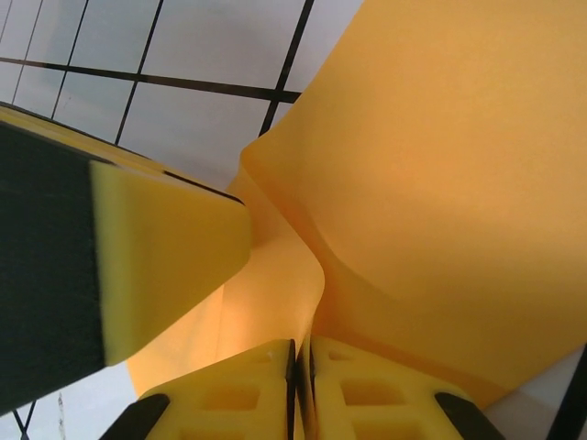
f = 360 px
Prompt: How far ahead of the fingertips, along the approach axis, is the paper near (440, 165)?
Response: I'd say 16 mm.

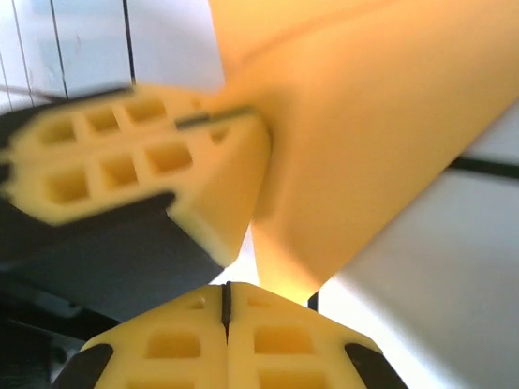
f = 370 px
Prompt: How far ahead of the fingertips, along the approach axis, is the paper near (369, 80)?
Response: I'd say 12 mm.

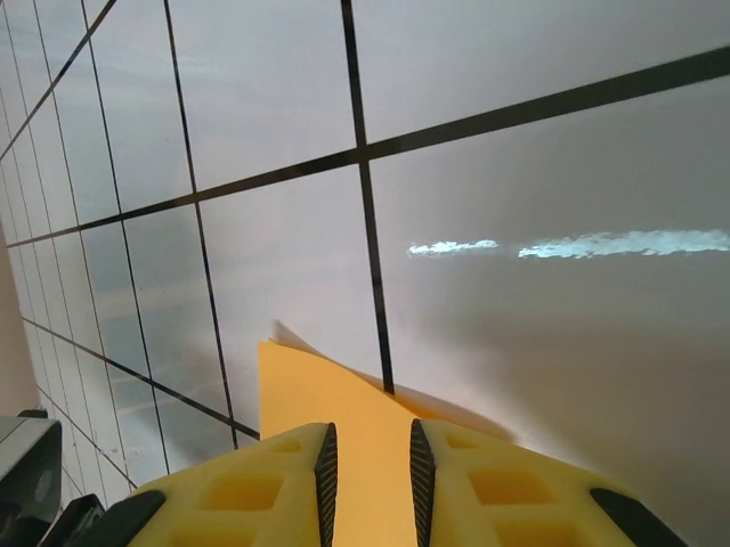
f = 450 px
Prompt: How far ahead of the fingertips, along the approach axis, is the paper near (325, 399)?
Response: I'd say 44 mm.

